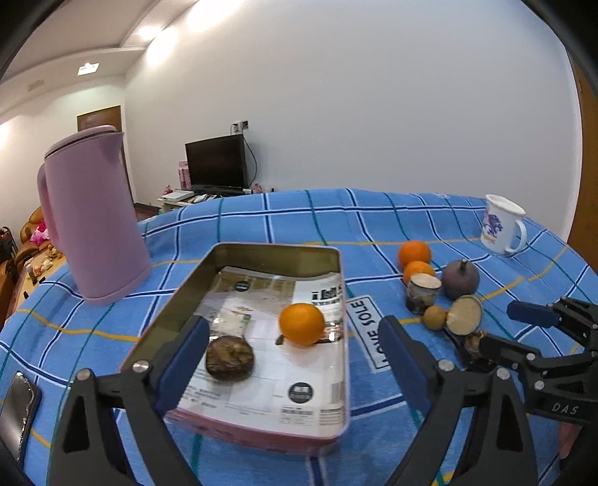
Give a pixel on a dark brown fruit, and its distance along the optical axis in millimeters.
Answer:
(229, 358), 152 millimeters

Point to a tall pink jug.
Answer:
(93,217)

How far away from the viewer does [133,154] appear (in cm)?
285.1

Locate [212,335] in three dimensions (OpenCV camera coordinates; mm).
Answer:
(-76, 75, 197)

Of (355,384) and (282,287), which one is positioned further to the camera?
(282,287)

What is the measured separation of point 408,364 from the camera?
0.075 m

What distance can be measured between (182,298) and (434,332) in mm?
248

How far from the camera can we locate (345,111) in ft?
3.868

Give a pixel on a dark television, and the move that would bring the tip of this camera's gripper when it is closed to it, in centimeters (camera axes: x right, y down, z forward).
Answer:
[217,161], offset (-63.6, -82.9, 160.1)

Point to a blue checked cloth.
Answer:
[299, 221]

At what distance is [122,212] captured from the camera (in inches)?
9.32

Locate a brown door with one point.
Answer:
[101, 120]

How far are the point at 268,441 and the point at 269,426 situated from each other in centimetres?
3.1

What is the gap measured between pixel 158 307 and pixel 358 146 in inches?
54.08

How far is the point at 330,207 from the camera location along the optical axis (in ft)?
1.250

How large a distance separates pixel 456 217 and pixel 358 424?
1.456 ft

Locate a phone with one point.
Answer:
(17, 408)

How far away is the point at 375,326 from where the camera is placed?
0.203m

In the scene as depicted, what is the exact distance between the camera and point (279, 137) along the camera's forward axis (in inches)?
58.98

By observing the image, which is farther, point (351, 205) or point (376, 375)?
point (351, 205)

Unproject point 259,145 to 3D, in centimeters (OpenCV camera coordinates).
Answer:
(-25.9, -85.2, 161.6)

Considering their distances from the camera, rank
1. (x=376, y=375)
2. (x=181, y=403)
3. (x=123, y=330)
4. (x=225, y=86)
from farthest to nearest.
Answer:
(x=225, y=86) > (x=123, y=330) > (x=376, y=375) > (x=181, y=403)

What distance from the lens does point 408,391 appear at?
0.231 ft
